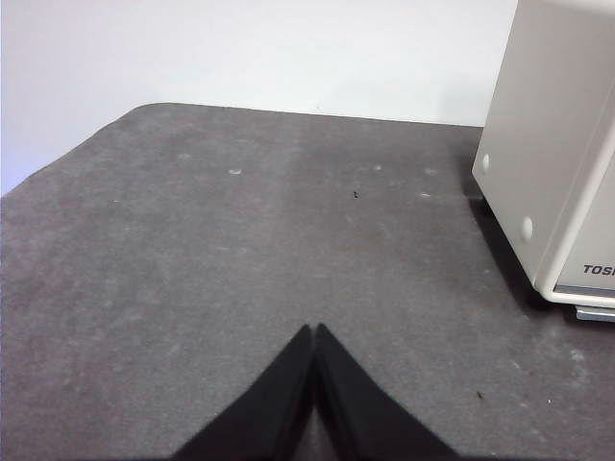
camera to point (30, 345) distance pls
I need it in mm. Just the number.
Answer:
277
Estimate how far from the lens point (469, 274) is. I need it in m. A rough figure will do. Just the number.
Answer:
0.37
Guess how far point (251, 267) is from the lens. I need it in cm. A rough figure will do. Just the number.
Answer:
36
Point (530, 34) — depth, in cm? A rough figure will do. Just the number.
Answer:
34
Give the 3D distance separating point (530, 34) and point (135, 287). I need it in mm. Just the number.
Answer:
363
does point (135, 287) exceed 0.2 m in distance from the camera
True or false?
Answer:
True
